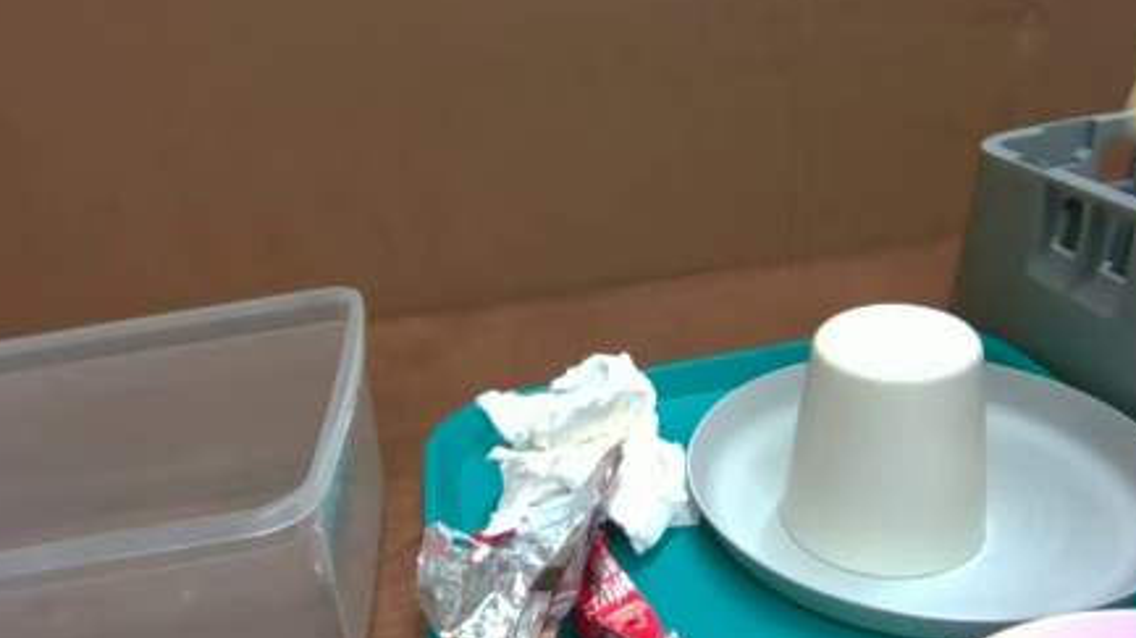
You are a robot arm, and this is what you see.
> If a cloth is pulled across the picture starting from the right edge, which gets covered first: the foil wrapper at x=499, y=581 or the white cup?
the white cup
> To crop away whatever lies beyond the white cup, on the side opposite the foil wrapper, which edge of the image would you trim, left or right?
right
